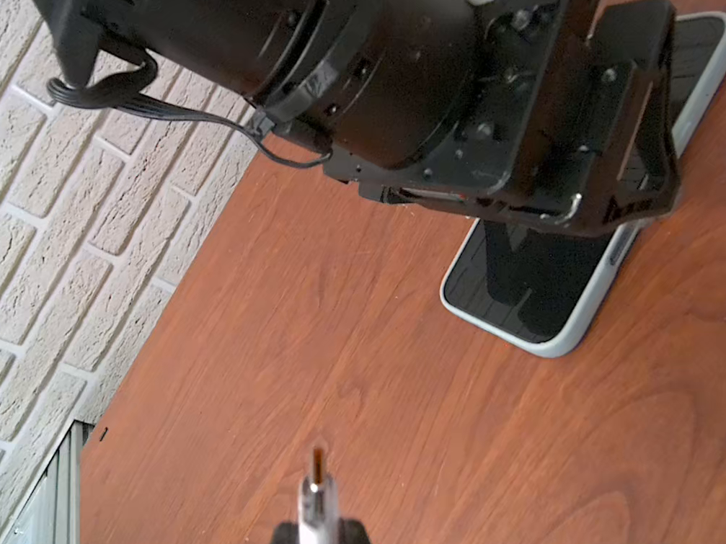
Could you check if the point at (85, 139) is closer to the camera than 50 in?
yes
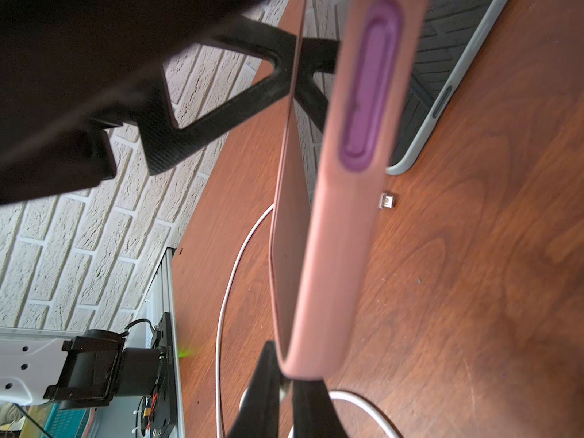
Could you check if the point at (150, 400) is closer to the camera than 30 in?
yes
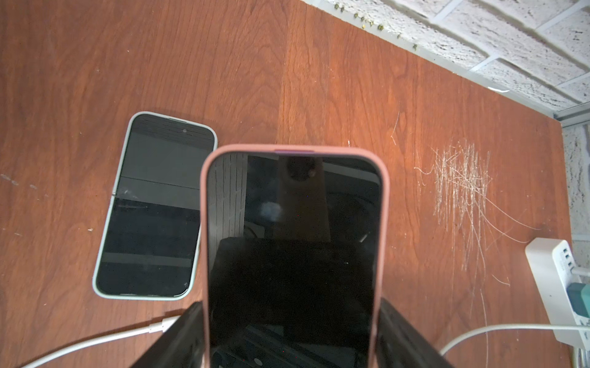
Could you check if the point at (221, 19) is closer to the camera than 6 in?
no
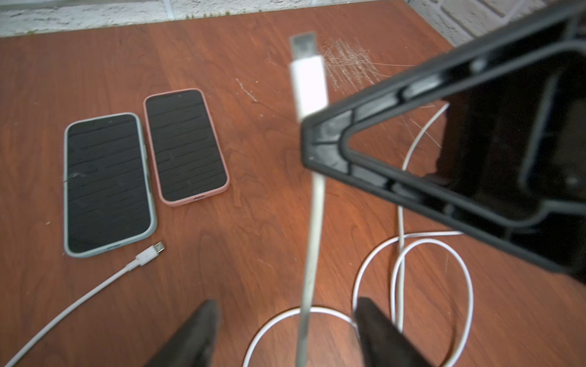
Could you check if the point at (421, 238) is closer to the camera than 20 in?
yes
